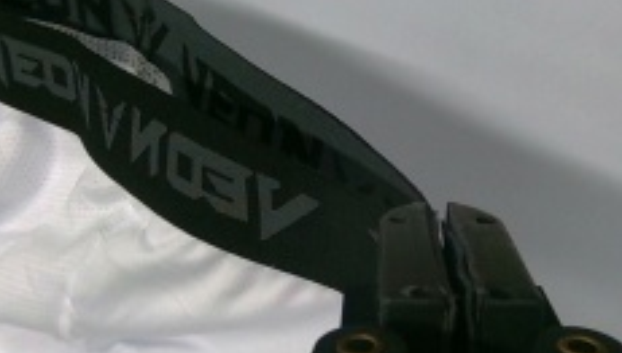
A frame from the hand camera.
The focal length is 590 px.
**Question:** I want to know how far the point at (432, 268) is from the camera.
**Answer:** 8.4 cm

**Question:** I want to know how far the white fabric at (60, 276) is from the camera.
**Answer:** 27.3 cm

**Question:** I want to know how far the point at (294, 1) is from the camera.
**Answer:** 32.3 cm

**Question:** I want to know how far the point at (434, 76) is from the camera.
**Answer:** 26.6 cm

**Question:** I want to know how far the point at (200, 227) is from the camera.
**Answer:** 19.3 cm

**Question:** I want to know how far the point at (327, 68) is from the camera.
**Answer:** 29.5 cm

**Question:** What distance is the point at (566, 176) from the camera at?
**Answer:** 22.1 cm

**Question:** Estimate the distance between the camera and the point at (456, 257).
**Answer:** 9.0 cm

